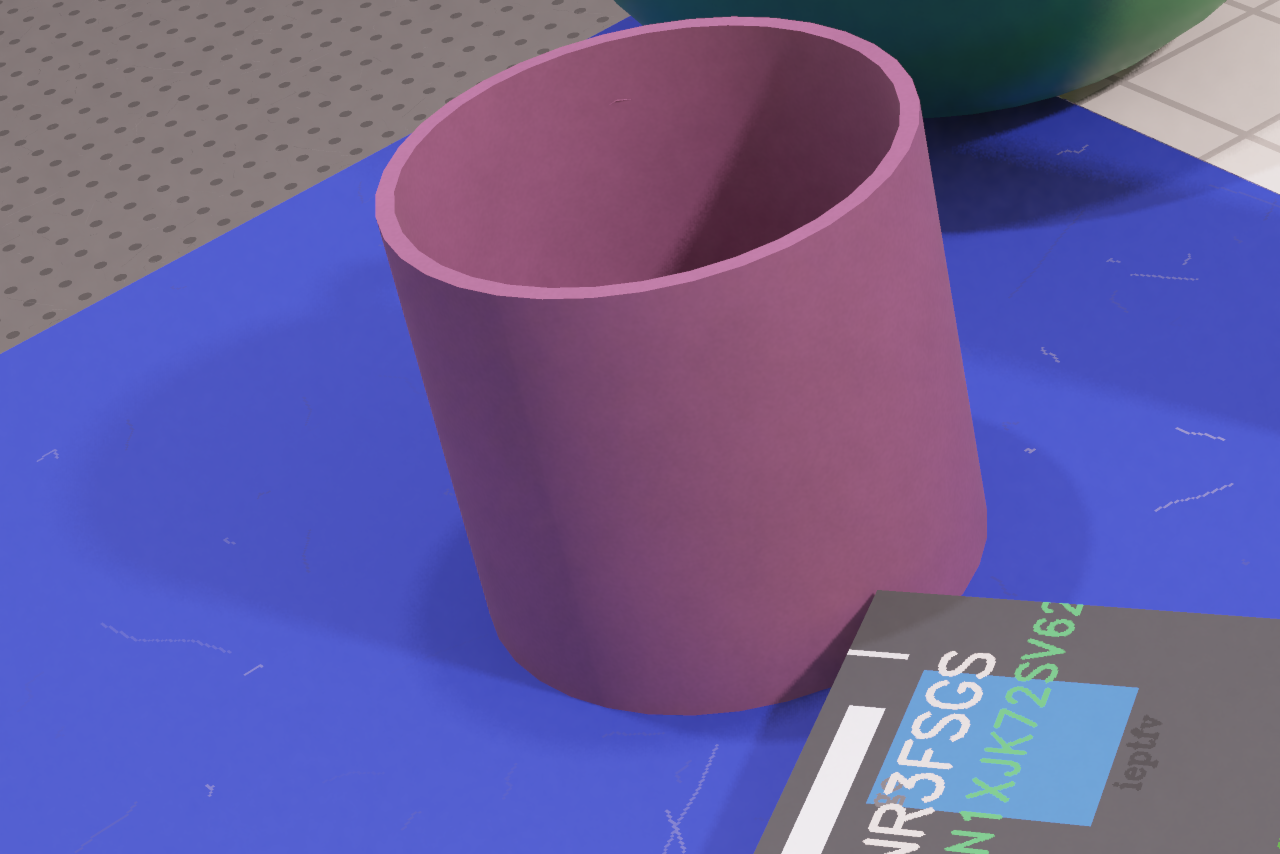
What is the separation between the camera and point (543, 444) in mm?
439

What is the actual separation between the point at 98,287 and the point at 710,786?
1.863 m

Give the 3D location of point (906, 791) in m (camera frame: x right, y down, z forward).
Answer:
(0.038, 0.052, 0.416)

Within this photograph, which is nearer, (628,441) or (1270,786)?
(1270,786)

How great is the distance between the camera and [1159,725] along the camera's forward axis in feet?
1.368

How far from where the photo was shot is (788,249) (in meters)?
0.421

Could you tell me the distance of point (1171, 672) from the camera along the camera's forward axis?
16.77 inches

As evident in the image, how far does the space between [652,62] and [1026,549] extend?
0.102 metres

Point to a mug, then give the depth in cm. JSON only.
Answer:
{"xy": [703, 401], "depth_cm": 42.9}

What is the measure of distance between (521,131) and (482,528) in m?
0.070

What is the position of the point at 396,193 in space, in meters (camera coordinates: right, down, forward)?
(-0.038, -0.037, 0.460)

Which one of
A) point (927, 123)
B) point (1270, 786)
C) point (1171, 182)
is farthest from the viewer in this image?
point (927, 123)

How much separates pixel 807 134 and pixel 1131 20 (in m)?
0.100

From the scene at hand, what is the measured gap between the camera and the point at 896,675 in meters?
0.438

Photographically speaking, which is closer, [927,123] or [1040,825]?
[1040,825]

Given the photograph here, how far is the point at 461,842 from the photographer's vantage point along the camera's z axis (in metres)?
0.448

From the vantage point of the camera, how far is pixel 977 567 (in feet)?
1.572

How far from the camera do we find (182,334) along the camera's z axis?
59.6cm
